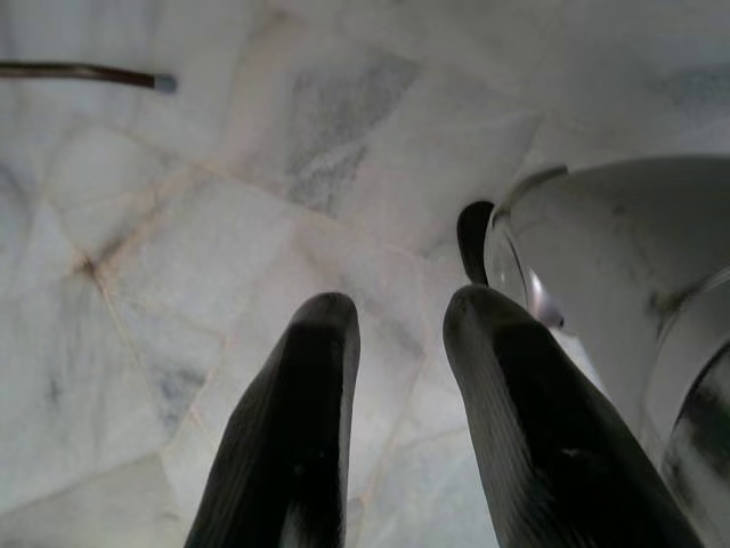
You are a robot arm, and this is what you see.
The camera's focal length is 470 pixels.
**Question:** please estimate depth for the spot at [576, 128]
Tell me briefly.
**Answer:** It's 61.0 centimetres away.

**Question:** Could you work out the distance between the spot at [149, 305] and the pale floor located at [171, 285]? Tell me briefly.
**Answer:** Around 5.0 centimetres, point to point.

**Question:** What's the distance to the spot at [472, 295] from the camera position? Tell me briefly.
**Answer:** I'd say 9.1 centimetres.

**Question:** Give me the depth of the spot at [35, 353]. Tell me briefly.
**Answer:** 77.1 centimetres, roughly.

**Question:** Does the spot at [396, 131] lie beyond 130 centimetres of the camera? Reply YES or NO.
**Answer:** NO.

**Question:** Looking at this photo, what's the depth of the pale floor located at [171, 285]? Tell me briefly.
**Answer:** Approximately 71.7 centimetres.

